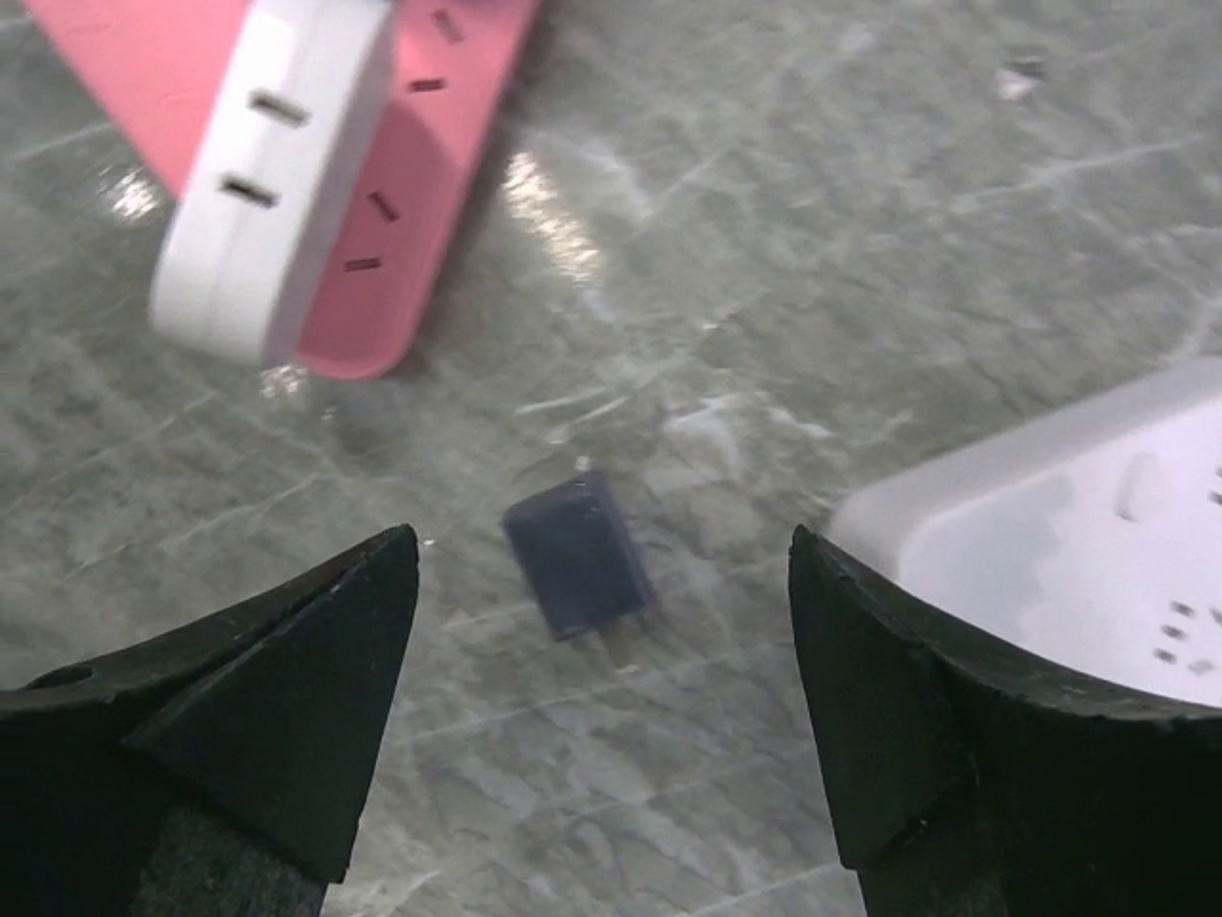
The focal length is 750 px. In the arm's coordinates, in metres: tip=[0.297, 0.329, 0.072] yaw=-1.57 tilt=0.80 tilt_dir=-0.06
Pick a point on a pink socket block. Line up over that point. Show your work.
Pink socket block: pixel (149, 58)
Spot straight below the gripper: (595, 521)
Offset right in the picture ≈ -0.090 m
Offset up in the picture ≈ 0.098 m
Picture right, in the arm's axes = (cos(yaw), sin(yaw)) = (cos(-1.57), sin(-1.57)) = (0.001, -1.000)
Picture up, in the arm's axes = (-sin(yaw), cos(yaw)) = (1.000, 0.001)
Move = offset right × picture right + offset up × picture up = -0.090 × (0.001, -1.000) + 0.098 × (1.000, 0.001) = (0.098, 0.090) m
Goal = tip + move = (0.297, 0.329) + (0.098, 0.090) = (0.395, 0.419) m
Distance to move = √(0.098² + 0.090²) = 0.133 m
Lined up already (within 0.02 m)? 0.133 ≥ 0.02, so no
